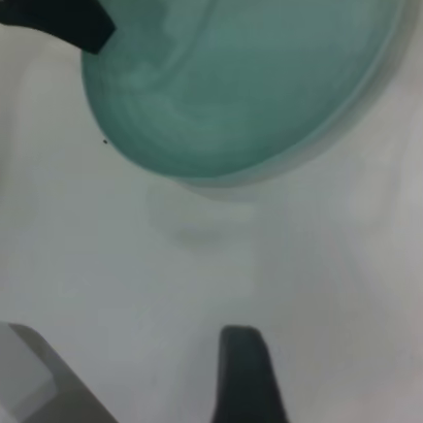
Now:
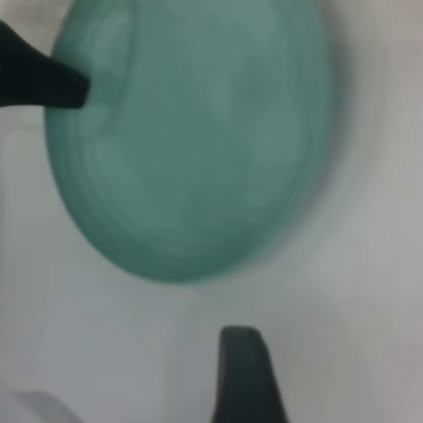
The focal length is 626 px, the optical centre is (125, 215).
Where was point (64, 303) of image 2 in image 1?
[67, 236]
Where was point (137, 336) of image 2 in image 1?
[149, 285]
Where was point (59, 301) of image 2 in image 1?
[61, 233]
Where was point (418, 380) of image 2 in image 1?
out of view
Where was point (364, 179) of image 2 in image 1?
out of view
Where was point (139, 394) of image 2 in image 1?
[138, 345]
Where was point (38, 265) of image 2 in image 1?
[44, 190]
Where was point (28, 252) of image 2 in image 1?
[34, 174]
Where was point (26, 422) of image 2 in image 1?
out of view
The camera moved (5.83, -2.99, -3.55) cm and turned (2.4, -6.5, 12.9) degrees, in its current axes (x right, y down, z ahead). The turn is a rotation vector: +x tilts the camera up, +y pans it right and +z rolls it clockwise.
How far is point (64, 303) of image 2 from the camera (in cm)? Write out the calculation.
In image 1: (67, 236)
Lens distortion: small
Corrected for the turn = (67, 236) rotated by (-2.4, 6.5, -12.9) degrees = (147, 266)
Disparity in x = 147 - 64 = 83 px
Pixels from centre = 147 - 125 = 22 px
Depth = (focal length * move right - pixels from centre * move ahead) / disparity = (626 * 5.83 - 22 * (-3.55)) / 83 = (3649.58 - (-78.1)) / 83 = 3727.68 / 83 = 44.9 cm
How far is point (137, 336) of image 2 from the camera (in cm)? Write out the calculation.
In image 1: (149, 285)
Lens distortion: small
Corrected for the turn = (149, 285) rotated by (-2.4, 6.5, -12.9) degrees = (239, 297)
Disparity in x = 239 - 137 = 102 px
Pixels from centre = 239 - 125 = 114 px
Depth = (focal length * move right - pixels from centre * move ahead) / disparity = (626 * 5.83 - 114 * (-3.55)) / 102 = (3649.58 - (-404.7)) / 102 = 4054.28 / 102 = 39.7 cm
